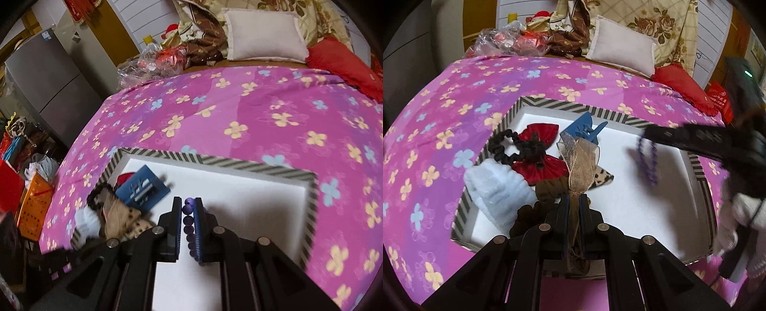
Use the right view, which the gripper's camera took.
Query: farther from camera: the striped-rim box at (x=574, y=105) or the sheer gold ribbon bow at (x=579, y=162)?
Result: The striped-rim box.
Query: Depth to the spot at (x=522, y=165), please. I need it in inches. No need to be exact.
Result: Around 6 in.
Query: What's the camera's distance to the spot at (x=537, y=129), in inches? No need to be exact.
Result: Around 8 in.
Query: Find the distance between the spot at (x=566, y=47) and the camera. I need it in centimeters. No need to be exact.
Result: Around 58 cm.
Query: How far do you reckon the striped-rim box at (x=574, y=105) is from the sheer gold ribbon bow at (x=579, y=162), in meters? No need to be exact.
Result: Around 0.12 m.
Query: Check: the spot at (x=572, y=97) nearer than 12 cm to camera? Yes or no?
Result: No.
